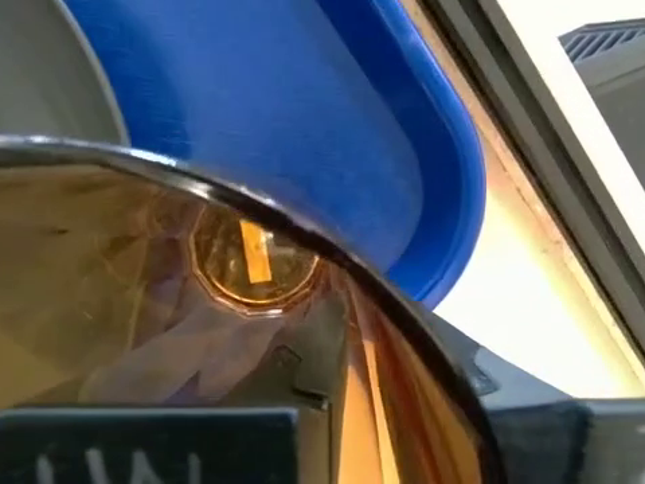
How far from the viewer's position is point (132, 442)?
0.035 meters

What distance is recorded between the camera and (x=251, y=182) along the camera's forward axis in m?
0.200

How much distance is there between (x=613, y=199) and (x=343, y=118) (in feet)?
0.462

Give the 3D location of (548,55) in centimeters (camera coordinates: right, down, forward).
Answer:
(10.7, -8.8, 20.1)

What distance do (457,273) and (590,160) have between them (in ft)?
0.292

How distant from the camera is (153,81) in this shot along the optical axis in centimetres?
19.1

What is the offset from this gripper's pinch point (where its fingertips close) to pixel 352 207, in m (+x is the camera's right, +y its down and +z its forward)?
(0.001, -0.034, 0.098)

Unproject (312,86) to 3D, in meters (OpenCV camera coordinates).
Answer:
(-0.004, -0.070, 0.197)

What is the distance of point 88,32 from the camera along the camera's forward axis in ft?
0.607

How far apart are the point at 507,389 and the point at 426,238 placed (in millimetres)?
147

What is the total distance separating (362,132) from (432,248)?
0.205 feet

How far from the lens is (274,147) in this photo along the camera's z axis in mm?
200

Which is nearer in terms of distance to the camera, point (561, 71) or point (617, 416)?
point (617, 416)

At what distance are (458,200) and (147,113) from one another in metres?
0.143

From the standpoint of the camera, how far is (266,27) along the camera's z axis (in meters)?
0.189

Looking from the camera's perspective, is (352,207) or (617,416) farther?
(352,207)

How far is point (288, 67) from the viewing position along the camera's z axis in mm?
194

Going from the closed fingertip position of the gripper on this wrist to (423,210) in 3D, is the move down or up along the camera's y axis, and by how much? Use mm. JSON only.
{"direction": "up", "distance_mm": 33}

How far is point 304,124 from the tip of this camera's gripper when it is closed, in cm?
11.8

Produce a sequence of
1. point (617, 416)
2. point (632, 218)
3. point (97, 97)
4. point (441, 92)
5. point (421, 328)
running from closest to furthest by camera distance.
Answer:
point (617, 416)
point (421, 328)
point (97, 97)
point (441, 92)
point (632, 218)

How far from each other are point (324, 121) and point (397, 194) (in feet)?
0.157

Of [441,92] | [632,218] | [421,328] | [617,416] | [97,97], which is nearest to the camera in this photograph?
[617,416]

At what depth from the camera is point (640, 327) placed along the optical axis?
23.2 centimetres

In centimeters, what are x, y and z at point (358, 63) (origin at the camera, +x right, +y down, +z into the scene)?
(1.6, -8.1, 19.9)

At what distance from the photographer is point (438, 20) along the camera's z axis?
0.200m

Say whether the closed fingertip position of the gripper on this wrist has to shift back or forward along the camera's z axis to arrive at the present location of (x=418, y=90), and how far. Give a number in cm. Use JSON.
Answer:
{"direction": "forward", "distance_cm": 8.2}
